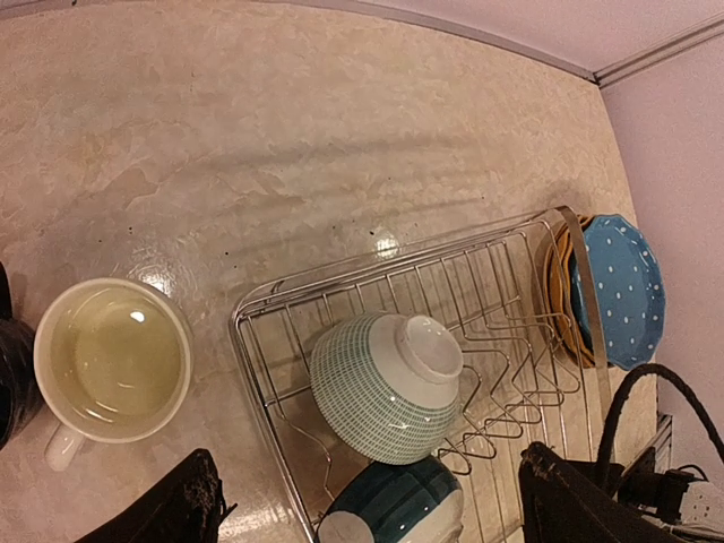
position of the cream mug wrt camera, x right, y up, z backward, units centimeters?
-18.0, -6.0, -24.2
